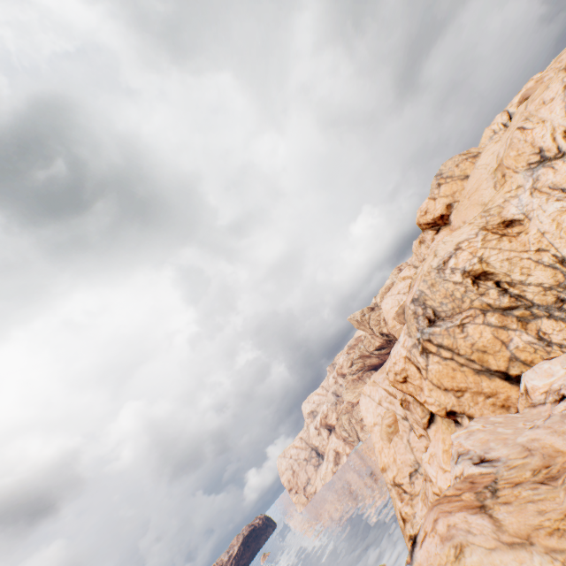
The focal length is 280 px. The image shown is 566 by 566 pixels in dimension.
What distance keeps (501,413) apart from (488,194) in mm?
24343

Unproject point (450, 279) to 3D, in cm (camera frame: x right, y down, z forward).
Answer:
(1684, -31, 2844)

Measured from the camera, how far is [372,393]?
186ft

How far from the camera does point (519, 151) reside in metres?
28.1

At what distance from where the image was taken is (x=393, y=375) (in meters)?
36.2

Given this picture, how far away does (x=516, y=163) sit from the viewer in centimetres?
2897

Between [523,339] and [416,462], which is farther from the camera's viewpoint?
[416,462]

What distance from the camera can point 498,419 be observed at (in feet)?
57.6

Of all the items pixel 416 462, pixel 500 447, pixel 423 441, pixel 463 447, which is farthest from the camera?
pixel 416 462

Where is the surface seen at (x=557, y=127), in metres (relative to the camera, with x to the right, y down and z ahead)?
(24.80, -14.02, 25.56)

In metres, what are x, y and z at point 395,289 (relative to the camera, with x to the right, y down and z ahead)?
(24.47, 1.44, 61.41)

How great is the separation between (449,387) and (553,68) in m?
32.7

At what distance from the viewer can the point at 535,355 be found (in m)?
23.3

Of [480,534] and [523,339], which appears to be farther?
[523,339]

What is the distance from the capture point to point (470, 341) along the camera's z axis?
26.6 meters

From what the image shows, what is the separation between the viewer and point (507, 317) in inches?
981

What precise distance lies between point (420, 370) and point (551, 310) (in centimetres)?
1340

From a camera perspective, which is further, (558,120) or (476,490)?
(558,120)

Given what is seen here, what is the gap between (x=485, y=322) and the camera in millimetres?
25875

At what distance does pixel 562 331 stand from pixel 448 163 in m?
38.7

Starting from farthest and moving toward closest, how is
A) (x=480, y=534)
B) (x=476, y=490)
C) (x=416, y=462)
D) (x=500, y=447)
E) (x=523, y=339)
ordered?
(x=416, y=462)
(x=523, y=339)
(x=500, y=447)
(x=476, y=490)
(x=480, y=534)

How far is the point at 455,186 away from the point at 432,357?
104ft

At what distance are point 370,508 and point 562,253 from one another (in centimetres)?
7435
